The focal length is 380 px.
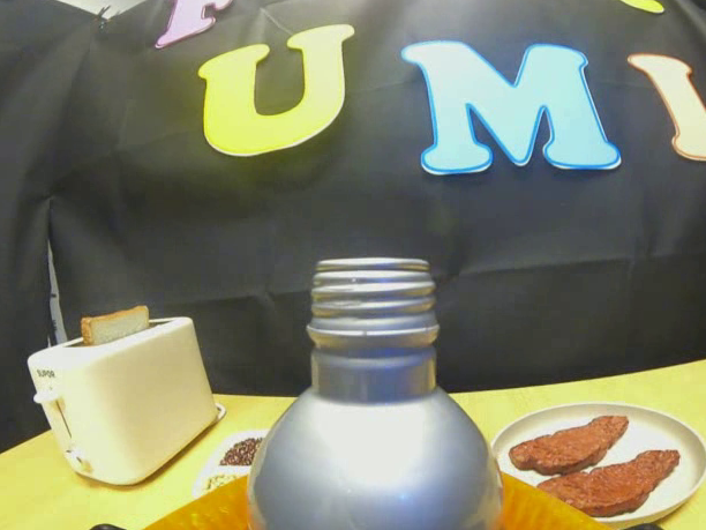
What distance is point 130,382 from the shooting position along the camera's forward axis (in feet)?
1.02

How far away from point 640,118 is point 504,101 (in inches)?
10.89

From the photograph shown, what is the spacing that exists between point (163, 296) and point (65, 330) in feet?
1.18

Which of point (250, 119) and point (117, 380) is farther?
point (250, 119)

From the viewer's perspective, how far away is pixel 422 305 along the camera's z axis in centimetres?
8.2

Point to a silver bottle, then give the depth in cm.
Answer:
(374, 463), 6.6 cm

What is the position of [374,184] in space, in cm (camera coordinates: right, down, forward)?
(3.1, -14.4, 57.3)

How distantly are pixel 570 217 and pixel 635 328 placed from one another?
0.802 ft

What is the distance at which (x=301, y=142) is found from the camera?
0.59 metres

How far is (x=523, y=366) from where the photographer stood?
53.1cm

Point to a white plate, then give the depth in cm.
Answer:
[684,440], 19.8 cm

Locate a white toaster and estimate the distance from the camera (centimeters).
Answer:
(125, 400), 29.7 centimeters

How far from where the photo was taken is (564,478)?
0.21 metres

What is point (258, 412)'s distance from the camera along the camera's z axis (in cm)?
47.9

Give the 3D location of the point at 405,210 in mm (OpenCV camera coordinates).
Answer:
(78, -95, 565)

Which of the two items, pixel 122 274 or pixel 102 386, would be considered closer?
pixel 102 386

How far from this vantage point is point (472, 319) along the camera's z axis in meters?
0.55

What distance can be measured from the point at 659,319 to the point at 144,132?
1050mm

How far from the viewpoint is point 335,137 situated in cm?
58.3
